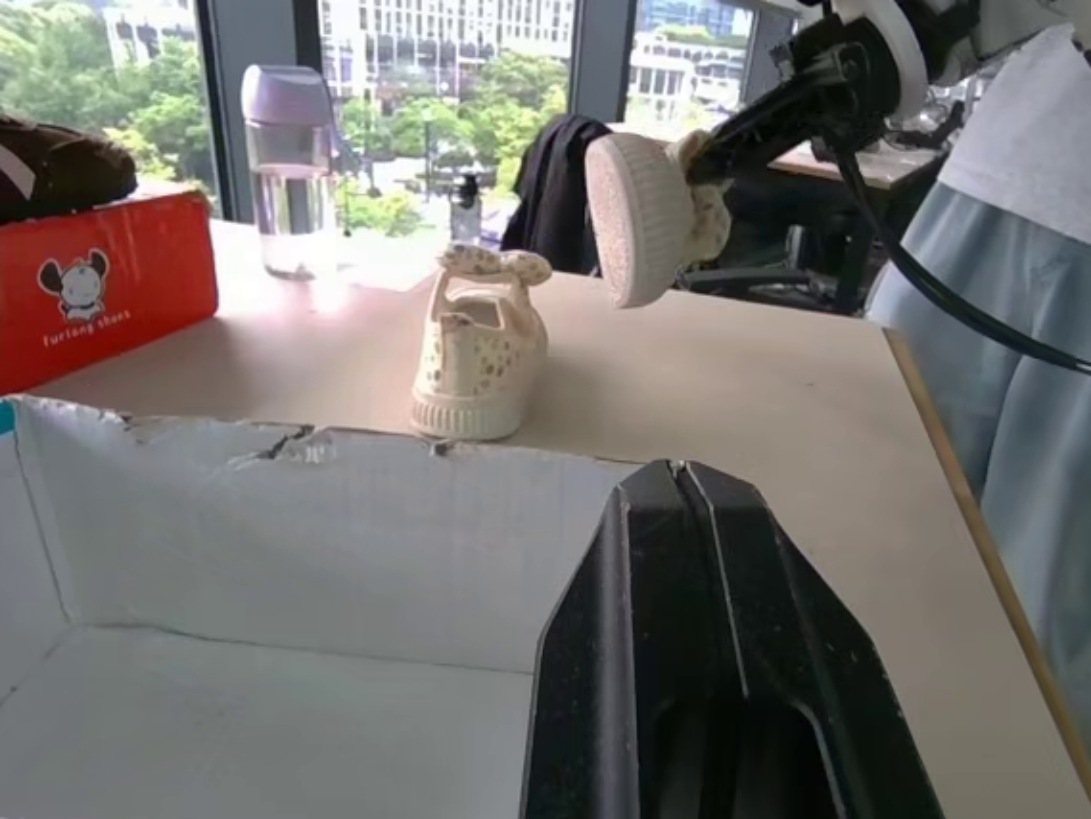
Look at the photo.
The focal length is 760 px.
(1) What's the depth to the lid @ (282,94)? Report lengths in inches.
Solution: It's 22.4 in away.
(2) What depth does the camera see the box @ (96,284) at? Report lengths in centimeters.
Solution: Its depth is about 43.3 cm.
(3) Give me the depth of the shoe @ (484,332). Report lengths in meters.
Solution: Looks like 0.388 m.
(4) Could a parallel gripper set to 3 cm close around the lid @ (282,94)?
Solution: no
